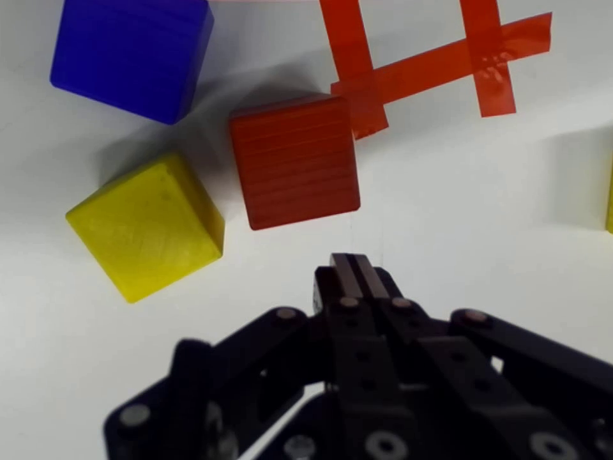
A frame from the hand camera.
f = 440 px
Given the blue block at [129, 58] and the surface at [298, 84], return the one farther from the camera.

surface at [298, 84]

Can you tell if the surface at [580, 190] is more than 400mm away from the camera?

No

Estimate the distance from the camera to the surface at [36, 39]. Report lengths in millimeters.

195

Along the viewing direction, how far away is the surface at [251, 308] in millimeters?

255

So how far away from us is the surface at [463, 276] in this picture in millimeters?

269

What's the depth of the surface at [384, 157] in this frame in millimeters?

240

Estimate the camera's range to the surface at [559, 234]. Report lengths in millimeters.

270

